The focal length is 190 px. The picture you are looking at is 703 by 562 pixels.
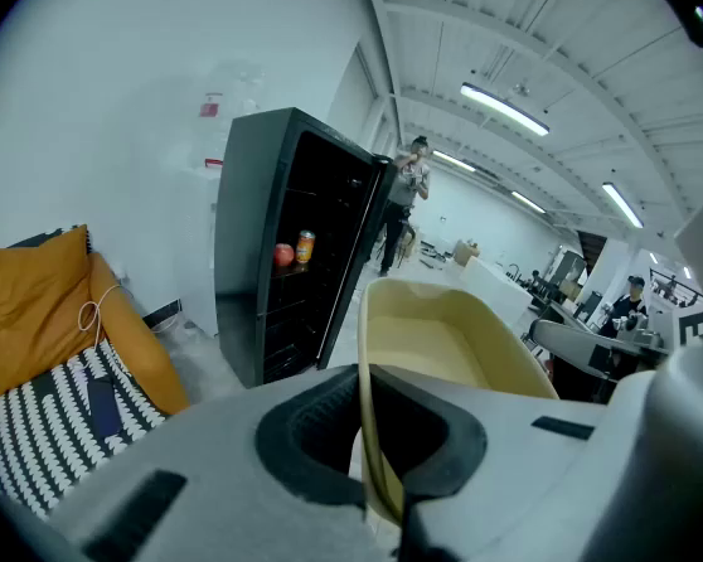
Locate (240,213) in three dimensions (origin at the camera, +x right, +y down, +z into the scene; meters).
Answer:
(-0.300, -0.177, 0.455)

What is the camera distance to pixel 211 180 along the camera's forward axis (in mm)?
574

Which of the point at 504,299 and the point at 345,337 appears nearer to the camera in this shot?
the point at 345,337

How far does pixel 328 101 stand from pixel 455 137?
11.905 feet

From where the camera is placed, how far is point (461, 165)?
4.132m

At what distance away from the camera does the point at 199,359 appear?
0.824m

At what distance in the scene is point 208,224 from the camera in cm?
65.3

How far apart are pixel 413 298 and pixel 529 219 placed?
6759 mm

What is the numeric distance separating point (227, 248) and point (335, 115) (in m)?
2.405

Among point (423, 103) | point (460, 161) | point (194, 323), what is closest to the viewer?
point (194, 323)

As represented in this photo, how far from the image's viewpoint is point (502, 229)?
456.4 centimetres

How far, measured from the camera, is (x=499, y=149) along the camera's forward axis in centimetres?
278.4

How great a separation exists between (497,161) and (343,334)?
516.0 cm

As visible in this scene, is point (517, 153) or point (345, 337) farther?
point (517, 153)

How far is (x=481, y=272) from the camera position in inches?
117.68

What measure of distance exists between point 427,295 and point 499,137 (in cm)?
439.8

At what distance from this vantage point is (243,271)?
1.617 ft

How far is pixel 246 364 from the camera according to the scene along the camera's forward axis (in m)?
0.667

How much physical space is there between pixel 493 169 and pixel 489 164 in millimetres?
155

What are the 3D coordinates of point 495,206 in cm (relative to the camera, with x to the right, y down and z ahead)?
(419.1, -217.3, 446.3)

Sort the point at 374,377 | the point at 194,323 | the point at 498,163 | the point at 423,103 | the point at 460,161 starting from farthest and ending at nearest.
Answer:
the point at 460,161
the point at 498,163
the point at 423,103
the point at 194,323
the point at 374,377

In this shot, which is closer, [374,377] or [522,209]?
[374,377]

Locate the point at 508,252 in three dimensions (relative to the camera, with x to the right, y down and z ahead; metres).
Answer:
(4.697, -0.821, 4.653)
